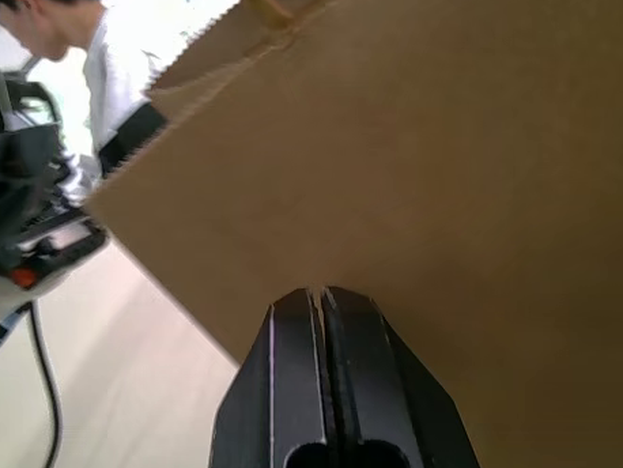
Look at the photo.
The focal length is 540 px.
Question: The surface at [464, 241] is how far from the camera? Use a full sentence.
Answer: Looking through the camera, the surface at [464, 241] is about 3.5 inches away.

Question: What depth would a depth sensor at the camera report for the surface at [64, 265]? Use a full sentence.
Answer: The depth of the surface at [64, 265] is 9.0 inches.

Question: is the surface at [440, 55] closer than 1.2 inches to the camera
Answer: no

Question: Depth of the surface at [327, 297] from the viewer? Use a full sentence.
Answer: The surface at [327, 297] sits 3.7 inches from the camera.

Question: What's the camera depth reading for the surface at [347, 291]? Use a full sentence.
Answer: Relative to the camera, the surface at [347, 291] sits at a depth of 3.7 inches.

